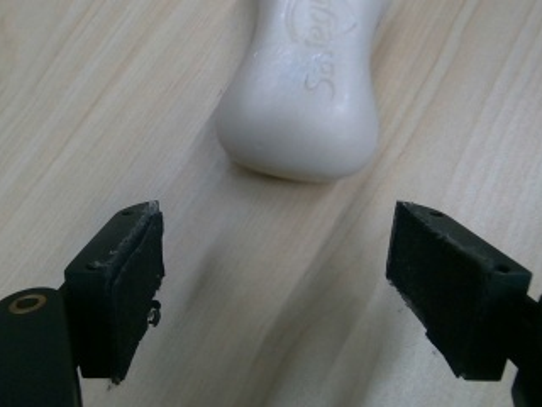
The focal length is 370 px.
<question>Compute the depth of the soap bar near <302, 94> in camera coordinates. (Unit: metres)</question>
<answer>Somewhere near 0.109 metres.</answer>
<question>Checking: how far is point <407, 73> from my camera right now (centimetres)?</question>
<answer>Point <407, 73> sits about 14.9 centimetres away.</answer>
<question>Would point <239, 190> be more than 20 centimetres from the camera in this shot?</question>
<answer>no</answer>
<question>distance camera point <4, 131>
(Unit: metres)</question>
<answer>Depth: 0.139 metres.</answer>
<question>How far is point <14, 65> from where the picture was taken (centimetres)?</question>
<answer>14.7 centimetres, roughly.</answer>
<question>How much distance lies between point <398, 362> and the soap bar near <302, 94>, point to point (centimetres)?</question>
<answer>They're about 9.0 centimetres apart.</answer>
